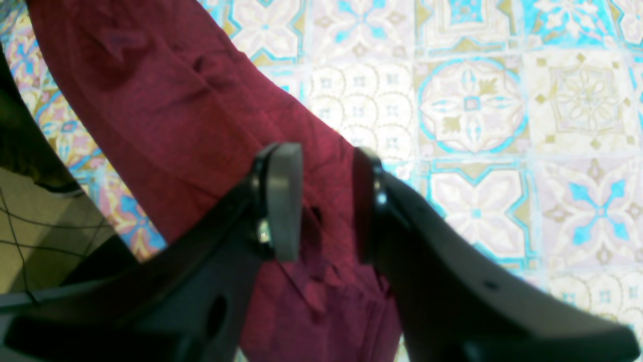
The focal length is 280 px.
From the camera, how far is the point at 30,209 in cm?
96.8

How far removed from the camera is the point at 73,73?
9.98 inches

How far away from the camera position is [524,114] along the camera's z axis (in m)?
0.220

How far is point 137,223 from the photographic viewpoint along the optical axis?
9.03 inches

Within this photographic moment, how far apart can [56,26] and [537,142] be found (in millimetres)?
445

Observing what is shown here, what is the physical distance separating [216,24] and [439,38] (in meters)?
0.203

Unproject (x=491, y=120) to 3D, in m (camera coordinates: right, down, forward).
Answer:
(0.138, -0.050, 0.222)

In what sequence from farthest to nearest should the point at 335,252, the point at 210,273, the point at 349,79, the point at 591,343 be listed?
the point at 349,79 > the point at 335,252 > the point at 210,273 > the point at 591,343

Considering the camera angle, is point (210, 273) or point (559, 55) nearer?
point (210, 273)

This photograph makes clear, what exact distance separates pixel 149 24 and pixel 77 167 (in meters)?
0.146

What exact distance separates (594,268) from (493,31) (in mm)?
201

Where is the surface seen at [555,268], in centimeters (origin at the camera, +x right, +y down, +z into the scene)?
(17.1, 6.3, 19.9)

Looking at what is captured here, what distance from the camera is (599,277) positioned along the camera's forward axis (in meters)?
0.194

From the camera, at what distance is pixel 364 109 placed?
0.233 meters

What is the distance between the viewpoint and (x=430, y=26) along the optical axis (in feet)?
0.790

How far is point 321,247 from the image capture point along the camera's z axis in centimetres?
19.4

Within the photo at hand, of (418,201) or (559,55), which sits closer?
(418,201)

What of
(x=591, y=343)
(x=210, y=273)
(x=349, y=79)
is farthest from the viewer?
(x=349, y=79)

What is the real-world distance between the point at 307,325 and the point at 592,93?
29.0 centimetres

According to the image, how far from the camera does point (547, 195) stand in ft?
0.682

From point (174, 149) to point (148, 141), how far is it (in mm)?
23

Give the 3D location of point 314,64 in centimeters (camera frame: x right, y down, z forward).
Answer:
(-0.6, -10.4, 24.4)

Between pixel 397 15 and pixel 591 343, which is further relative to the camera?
pixel 397 15
